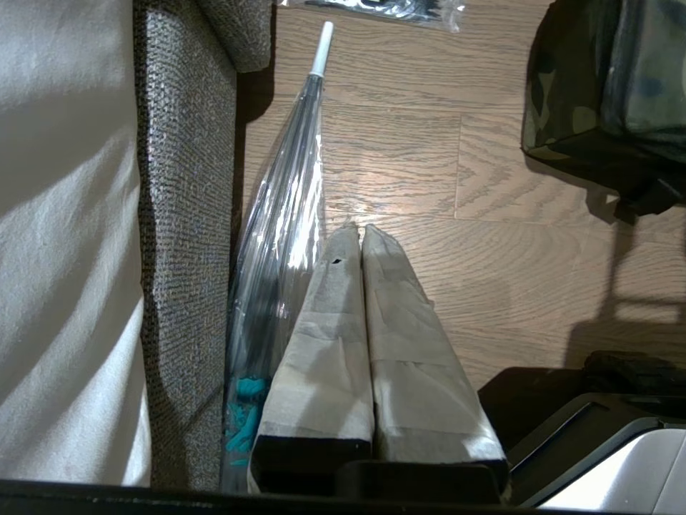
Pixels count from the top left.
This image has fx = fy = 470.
Say the depth of point (279, 206). A rough figure will do. Answer in a sentence.
Answer: That's 537 millimetres.
how far apart point (279, 206) and point (59, 202)
A rough figure will do. Answer in a sentence.
Answer: It comes to 373 millimetres.
Quick one: depth of point (59, 202)? A rough figure will do. Answer in a sentence.
Answer: It's about 167 millimetres away.
Looking at this photo, what's the depth of point (478, 156)? A rough figure will do. Tell me briefly.
Answer: Roughly 582 millimetres.
